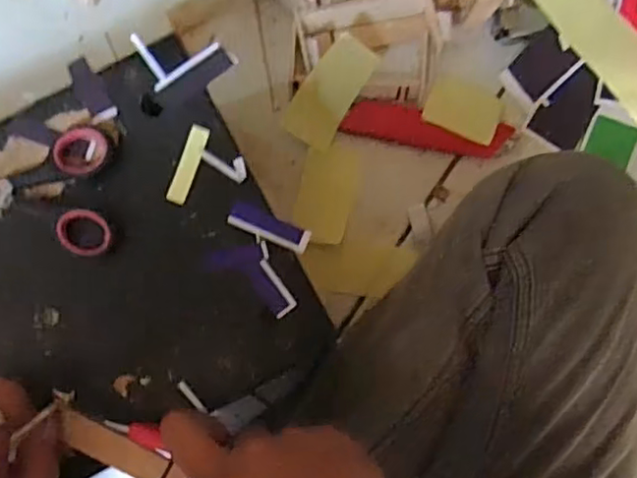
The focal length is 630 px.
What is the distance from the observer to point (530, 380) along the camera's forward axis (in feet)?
1.224

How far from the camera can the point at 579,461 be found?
1.185ft

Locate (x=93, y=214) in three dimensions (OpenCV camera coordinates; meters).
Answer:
(-0.126, -0.011, 0.368)

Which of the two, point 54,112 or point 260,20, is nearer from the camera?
point 54,112

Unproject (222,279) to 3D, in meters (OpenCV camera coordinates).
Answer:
(-0.055, 0.026, 0.370)

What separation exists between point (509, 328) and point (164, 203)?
0.220 meters

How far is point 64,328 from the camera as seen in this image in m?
0.364

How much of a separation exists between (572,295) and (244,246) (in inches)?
7.77

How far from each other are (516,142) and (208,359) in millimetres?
306

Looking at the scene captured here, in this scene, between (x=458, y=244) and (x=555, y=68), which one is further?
(x=555, y=68)

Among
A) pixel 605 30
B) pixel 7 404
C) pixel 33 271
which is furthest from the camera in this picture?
pixel 605 30

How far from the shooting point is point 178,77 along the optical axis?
1.256ft

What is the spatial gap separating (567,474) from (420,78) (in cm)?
31.4

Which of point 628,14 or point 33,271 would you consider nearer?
point 33,271

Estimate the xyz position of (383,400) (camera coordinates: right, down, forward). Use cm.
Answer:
(4.5, 11.0, 41.0)

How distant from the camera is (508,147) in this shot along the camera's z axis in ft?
1.683

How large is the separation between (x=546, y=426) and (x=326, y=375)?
15.0cm

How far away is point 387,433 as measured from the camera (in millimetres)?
405

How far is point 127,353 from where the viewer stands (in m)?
0.364

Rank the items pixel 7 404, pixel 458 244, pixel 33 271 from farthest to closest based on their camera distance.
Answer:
1. pixel 458 244
2. pixel 33 271
3. pixel 7 404

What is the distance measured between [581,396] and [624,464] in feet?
0.178

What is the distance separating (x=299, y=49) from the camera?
0.513 m

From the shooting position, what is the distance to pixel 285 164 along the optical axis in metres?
0.513
